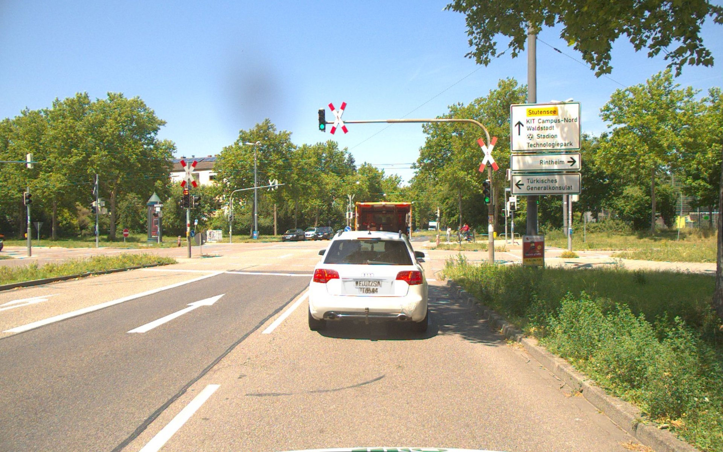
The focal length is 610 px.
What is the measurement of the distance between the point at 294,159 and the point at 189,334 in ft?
229

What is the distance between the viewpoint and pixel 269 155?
250 ft

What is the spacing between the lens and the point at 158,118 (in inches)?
2816

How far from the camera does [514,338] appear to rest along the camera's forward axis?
822 cm

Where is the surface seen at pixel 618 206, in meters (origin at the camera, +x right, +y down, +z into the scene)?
(25.06, -1.45, 60.55)

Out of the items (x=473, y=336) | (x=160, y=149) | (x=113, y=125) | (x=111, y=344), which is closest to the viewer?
(x=111, y=344)

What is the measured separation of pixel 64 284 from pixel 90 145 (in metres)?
55.9

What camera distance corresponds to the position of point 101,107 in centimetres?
6779

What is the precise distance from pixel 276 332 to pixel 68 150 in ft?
215

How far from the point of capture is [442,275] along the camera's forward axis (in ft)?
58.2

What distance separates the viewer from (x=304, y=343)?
26.0 feet

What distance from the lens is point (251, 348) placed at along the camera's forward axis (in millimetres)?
7501

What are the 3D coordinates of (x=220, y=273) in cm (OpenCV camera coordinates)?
(-476, 157, 1963)

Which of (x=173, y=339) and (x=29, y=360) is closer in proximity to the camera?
(x=29, y=360)

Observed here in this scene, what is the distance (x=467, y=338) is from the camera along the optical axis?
27.4 ft

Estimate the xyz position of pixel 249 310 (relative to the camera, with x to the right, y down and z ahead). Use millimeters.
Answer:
(-2106, 1510, 10885)

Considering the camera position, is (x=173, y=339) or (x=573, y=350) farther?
(x=173, y=339)

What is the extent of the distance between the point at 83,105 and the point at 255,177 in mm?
21428

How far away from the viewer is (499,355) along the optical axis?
7.39 metres

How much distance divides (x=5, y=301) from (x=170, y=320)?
16.2 ft

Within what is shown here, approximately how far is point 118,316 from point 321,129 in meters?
16.2

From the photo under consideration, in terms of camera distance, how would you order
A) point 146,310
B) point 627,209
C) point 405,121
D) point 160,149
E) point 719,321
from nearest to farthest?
point 719,321
point 146,310
point 405,121
point 627,209
point 160,149

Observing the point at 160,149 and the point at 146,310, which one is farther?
the point at 160,149
